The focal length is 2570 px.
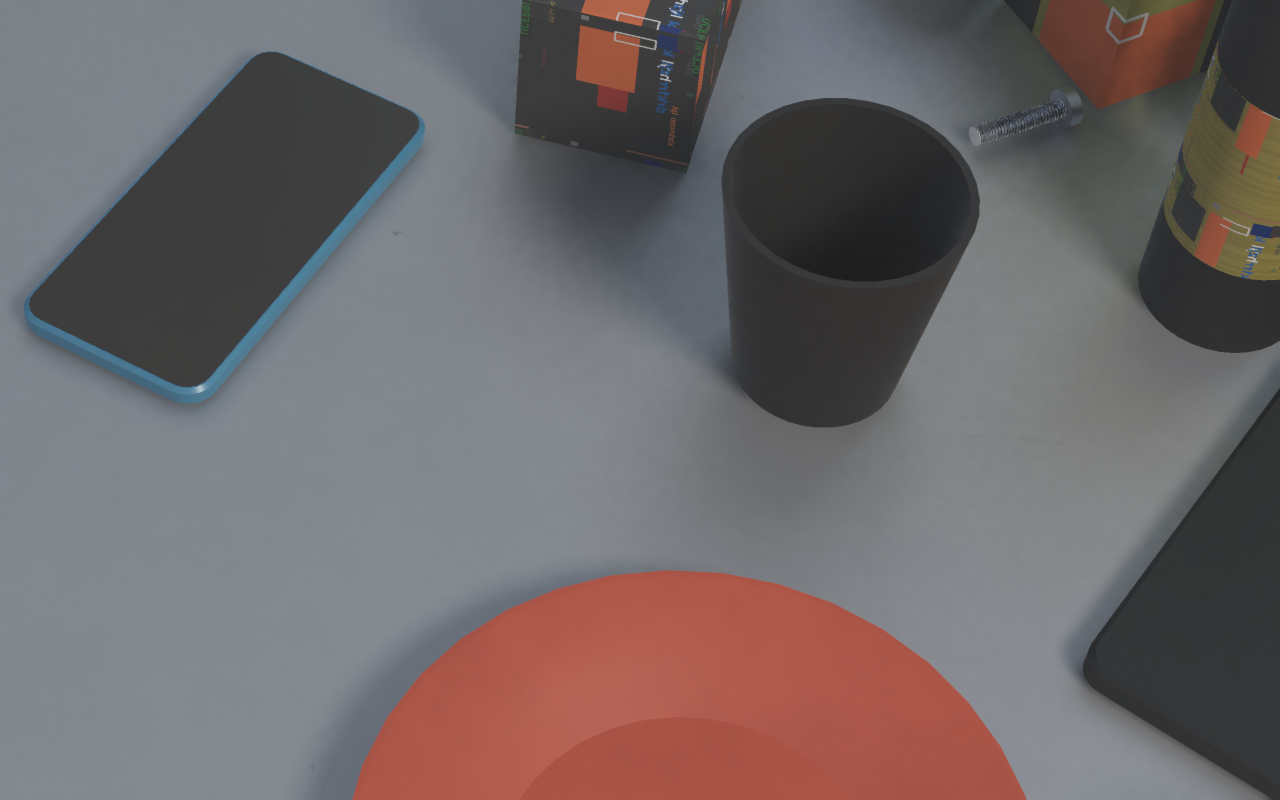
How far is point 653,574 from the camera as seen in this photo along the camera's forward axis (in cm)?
82.2

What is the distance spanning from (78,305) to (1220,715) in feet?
1.334

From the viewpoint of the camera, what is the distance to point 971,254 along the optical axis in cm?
94.7

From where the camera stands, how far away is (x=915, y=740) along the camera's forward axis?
2.621 feet

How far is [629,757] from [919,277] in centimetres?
17.7

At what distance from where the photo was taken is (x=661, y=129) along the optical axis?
94.6 centimetres

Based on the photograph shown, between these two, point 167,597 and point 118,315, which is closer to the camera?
point 167,597

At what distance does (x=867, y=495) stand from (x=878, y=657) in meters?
0.079

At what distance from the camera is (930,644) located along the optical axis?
83.8 centimetres

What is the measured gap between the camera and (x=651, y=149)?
0.955 m

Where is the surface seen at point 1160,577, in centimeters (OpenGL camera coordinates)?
(17.1, -5.8, -84.8)

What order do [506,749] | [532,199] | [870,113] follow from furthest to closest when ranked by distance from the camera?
1. [532,199]
2. [870,113]
3. [506,749]

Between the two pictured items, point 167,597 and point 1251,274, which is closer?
point 167,597

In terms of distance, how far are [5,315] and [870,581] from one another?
31.2 centimetres

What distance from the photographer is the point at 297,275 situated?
35.61 inches

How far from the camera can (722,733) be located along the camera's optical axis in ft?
2.646

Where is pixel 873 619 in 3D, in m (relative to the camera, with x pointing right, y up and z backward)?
(0.076, -0.072, -0.843)

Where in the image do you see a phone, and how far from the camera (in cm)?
(225,227), 91.6 cm
